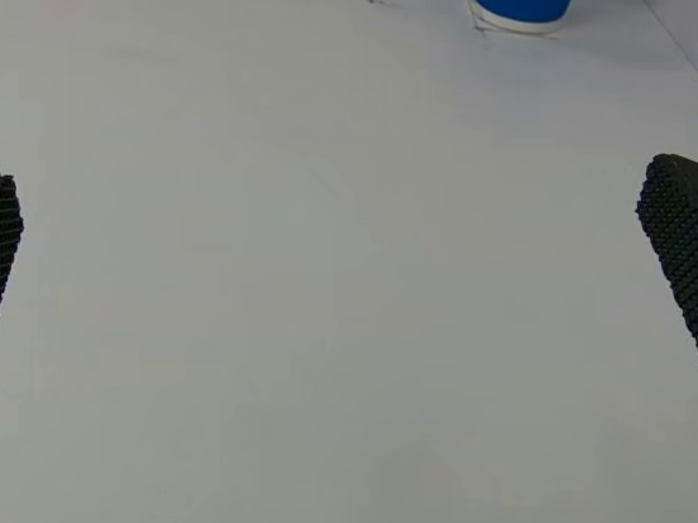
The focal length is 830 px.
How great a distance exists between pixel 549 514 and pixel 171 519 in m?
0.112

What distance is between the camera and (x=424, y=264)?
1.089ft

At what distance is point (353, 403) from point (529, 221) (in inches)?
5.38

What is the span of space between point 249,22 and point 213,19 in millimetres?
21

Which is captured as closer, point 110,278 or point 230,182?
point 110,278

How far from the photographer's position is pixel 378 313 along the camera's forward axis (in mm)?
307

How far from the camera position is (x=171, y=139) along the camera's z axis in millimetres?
367

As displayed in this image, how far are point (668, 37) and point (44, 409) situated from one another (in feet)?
1.519

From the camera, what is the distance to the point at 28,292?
0.928ft

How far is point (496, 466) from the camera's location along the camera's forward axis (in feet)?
0.868

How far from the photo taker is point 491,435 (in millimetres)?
274

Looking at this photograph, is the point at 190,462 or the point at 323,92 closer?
the point at 190,462

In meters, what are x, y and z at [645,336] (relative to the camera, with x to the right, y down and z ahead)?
(0.110, 0.028, 0.324)

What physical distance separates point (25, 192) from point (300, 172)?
118 millimetres

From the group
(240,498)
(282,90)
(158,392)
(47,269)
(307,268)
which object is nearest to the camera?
(240,498)

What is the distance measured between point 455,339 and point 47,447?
0.477 ft

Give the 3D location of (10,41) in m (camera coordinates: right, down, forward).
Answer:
(-0.177, -0.115, 0.410)

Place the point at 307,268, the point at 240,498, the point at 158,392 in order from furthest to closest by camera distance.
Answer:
the point at 307,268, the point at 158,392, the point at 240,498

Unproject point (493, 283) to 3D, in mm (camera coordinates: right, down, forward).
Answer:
(55, 8, 331)

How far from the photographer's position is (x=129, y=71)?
0.405 m

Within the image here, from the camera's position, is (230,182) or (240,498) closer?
(240,498)

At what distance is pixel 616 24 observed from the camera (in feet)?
1.811

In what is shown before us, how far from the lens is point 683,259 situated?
0.120m
